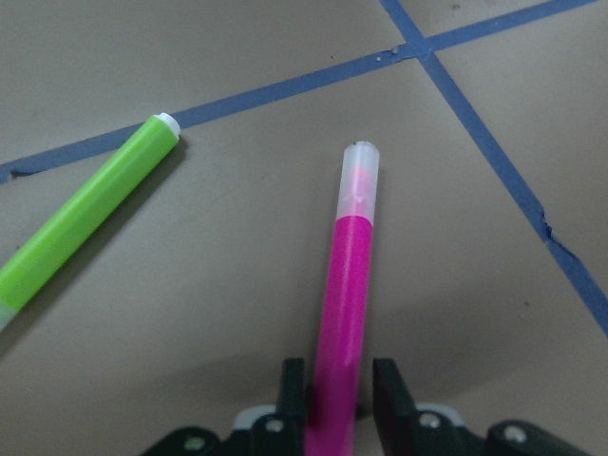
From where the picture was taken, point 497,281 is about 17.9 cm away.
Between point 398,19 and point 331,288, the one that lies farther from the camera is point 398,19.
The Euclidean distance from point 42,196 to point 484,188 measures 19.3 cm.
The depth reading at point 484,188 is 19.6 cm.
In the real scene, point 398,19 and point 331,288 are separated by 15.9 cm, point to point.
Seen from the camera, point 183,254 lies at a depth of 18.0 cm.
